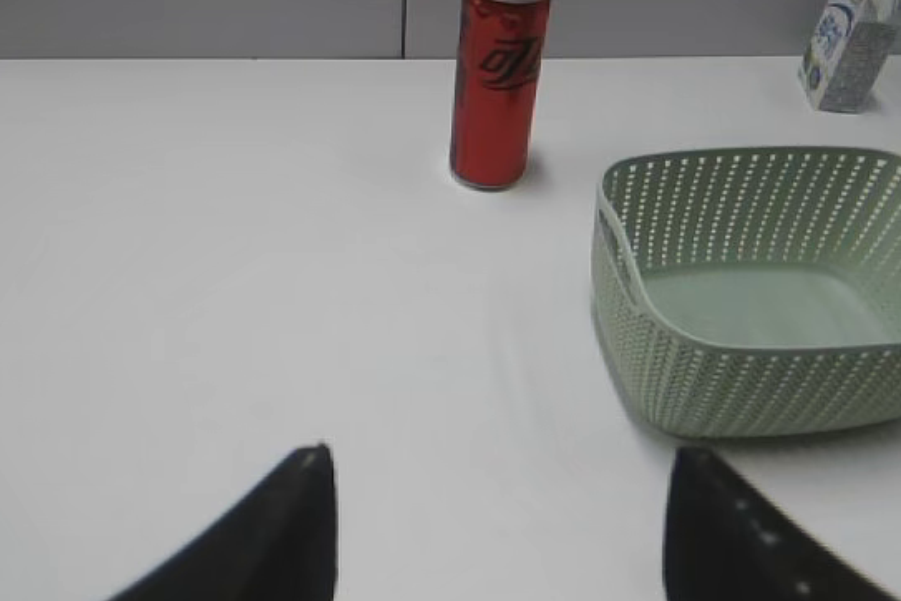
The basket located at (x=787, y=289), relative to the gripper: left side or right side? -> Right
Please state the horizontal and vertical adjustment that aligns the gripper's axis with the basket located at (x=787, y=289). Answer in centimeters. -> 18.7 centimeters to the right, then 11.3 centimeters down
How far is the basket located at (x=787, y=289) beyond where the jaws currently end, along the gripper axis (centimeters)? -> About 38.1 centimeters
